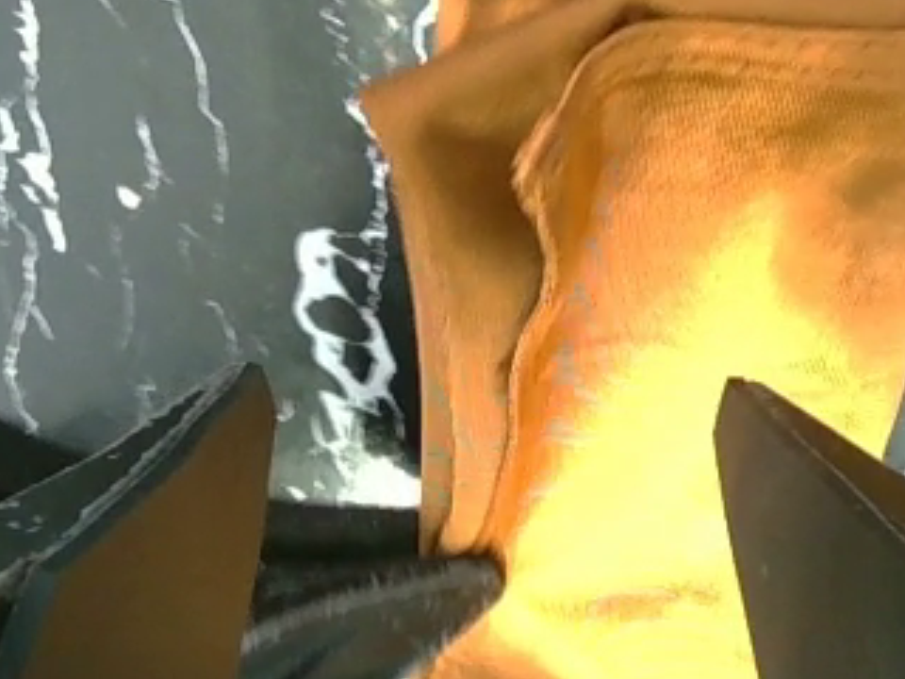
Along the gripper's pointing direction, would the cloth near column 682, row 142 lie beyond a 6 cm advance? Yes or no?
no
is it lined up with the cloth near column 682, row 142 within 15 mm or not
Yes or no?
no
